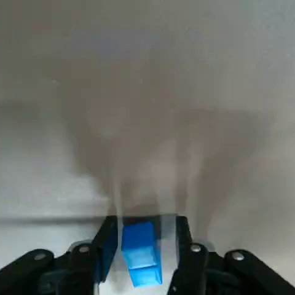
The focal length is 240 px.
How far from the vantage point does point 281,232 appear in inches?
6.45

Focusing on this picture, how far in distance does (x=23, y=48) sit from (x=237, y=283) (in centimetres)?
13.6

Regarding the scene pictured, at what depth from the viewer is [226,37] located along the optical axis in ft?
0.359

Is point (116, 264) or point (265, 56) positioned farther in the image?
point (116, 264)

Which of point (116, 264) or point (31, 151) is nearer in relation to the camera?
point (31, 151)

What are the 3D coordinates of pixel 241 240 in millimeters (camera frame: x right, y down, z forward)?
(67, 66, 165)

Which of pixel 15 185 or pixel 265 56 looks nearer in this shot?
pixel 265 56

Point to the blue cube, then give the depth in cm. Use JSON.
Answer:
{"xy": [140, 249], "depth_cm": 12.7}

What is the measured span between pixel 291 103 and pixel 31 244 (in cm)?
18.0

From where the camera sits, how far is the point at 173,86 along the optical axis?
11.9 cm

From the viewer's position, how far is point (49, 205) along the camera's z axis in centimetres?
14.7

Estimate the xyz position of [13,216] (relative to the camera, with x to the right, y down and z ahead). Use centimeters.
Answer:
(-8.2, 4.3, 14.9)

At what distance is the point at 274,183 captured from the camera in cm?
14.6

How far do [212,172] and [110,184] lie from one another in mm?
61

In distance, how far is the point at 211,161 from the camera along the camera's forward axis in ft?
0.451

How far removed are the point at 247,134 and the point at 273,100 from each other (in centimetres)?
2.2

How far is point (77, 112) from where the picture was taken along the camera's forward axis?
0.403 ft

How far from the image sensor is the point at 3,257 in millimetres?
163
